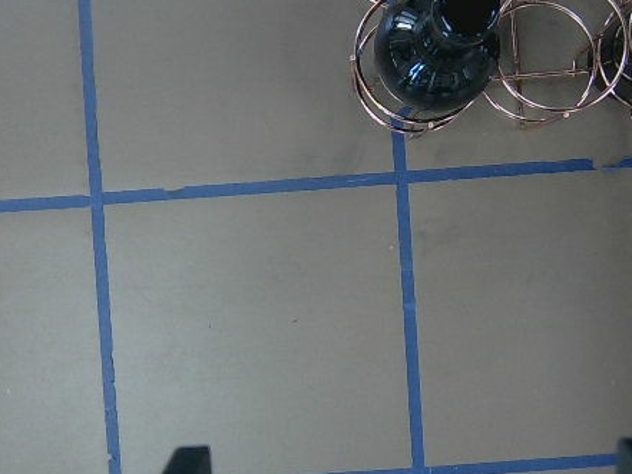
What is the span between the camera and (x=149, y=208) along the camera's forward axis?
0.54 meters

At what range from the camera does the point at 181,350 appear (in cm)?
54.9

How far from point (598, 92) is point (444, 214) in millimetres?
157

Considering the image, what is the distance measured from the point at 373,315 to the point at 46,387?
27.1 centimetres

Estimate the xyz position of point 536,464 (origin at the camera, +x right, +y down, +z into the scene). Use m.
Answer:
(0.179, 0.185, 0.532)

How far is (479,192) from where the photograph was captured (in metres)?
0.52

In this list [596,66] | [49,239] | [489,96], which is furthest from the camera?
[49,239]

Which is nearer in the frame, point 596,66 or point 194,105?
point 596,66

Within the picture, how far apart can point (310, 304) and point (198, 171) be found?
140 mm

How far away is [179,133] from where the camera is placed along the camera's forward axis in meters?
0.54

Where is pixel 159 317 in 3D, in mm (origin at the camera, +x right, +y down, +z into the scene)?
(-125, 64, 548)

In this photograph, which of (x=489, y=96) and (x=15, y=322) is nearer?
(x=489, y=96)

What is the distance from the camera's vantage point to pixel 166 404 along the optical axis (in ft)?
1.81

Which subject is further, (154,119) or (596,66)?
(154,119)

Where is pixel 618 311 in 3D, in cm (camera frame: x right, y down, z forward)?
(24.3, 6.0, 52.0)

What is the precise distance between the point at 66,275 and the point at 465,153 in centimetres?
33.5

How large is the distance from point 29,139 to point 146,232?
12.0cm

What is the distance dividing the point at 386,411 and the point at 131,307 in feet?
0.73

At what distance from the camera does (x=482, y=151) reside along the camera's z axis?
52.1 cm

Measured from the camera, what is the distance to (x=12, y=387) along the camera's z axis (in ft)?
1.84

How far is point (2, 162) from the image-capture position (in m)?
0.55

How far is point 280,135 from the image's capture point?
53.3 centimetres

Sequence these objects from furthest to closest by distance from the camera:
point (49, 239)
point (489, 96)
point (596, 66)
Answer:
point (49, 239) → point (489, 96) → point (596, 66)
